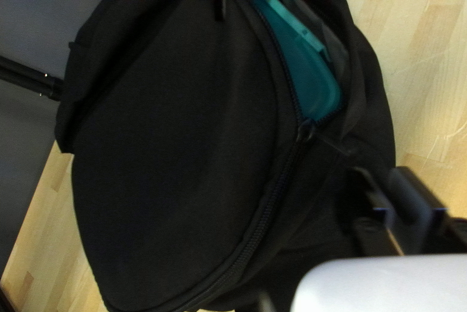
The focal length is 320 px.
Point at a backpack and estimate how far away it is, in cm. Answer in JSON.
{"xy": [210, 170], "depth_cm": 19.1}
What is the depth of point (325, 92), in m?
0.186
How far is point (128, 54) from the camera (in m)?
0.271
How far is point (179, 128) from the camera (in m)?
0.221
